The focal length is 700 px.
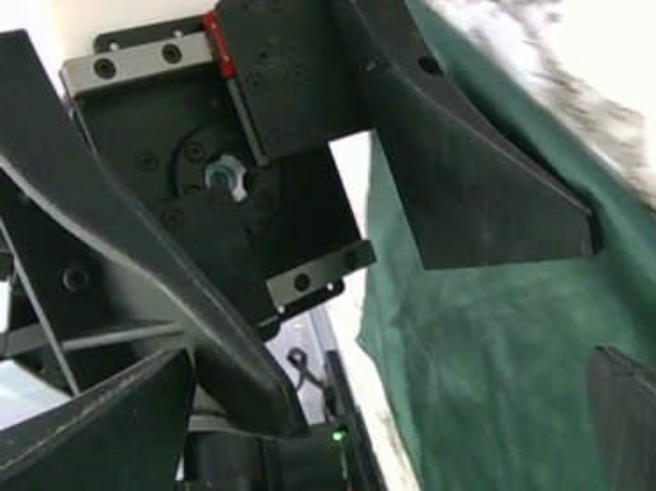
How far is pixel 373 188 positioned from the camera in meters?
0.40

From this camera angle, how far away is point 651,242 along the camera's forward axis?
0.497 ft

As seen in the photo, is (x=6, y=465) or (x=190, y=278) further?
(x=190, y=278)

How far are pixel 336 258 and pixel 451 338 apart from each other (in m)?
0.09

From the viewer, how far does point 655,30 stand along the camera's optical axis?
147mm

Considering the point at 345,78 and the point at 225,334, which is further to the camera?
the point at 345,78

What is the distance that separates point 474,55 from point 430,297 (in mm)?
123

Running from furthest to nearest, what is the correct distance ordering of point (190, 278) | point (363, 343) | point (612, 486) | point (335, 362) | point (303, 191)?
point (335, 362), point (363, 343), point (303, 191), point (190, 278), point (612, 486)

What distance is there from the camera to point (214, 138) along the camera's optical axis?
0.22 meters

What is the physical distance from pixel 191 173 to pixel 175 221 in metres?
0.02

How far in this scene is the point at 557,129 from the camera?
193mm

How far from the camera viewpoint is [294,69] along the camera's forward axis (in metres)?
0.23

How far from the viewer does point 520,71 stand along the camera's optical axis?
0.700ft

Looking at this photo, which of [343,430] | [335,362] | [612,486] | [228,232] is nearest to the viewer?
[612,486]

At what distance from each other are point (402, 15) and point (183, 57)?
70mm

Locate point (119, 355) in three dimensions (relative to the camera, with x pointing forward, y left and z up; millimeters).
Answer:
(182, 52, -28)

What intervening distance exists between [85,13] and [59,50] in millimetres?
15

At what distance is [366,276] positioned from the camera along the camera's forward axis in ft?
1.51

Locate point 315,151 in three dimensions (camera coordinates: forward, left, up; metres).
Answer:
(0.240, 0.004, 0.032)

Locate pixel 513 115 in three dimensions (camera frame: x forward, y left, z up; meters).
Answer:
(0.214, -0.058, 0.041)

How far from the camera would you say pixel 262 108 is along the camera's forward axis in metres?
0.22

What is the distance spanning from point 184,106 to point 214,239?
0.143 ft

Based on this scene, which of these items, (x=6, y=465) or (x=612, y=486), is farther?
(x=612, y=486)
